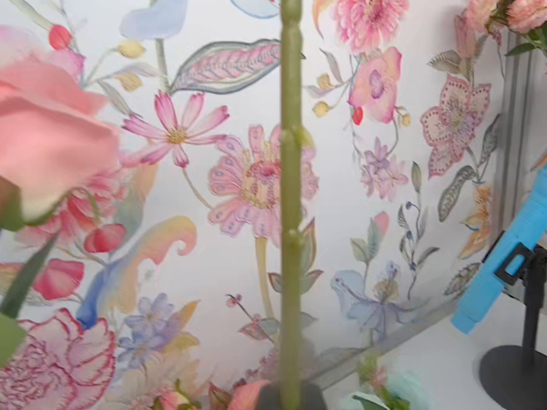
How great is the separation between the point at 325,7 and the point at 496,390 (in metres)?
0.507

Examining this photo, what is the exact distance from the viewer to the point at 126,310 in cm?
46.4

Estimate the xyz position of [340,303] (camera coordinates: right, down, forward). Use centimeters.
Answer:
(9.9, 13.1, 62.7)

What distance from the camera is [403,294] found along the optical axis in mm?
701

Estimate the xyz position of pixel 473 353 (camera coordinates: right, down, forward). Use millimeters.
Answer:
(298, 204, 633)

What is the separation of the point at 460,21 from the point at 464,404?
50.2cm

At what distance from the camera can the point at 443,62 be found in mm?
610

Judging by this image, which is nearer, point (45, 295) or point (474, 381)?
point (45, 295)

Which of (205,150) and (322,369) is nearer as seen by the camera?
(205,150)

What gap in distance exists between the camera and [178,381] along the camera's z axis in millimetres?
522

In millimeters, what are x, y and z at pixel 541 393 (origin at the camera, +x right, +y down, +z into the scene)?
(342, 222, 541)

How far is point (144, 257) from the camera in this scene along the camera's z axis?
0.457m

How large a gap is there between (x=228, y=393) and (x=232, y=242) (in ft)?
0.638

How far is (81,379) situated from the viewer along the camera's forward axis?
46.1 cm

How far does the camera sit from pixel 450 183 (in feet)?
2.266

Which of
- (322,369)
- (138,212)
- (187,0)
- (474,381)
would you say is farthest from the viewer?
(322,369)

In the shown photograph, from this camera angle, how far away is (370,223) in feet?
2.023

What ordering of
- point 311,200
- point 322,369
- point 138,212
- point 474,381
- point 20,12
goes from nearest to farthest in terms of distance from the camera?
point 20,12 → point 138,212 → point 311,200 → point 474,381 → point 322,369

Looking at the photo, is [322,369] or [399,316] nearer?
[322,369]

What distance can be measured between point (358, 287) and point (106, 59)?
0.445m

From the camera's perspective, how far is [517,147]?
0.720 metres

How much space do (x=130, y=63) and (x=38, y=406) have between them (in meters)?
0.330

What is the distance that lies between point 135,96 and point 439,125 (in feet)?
1.490
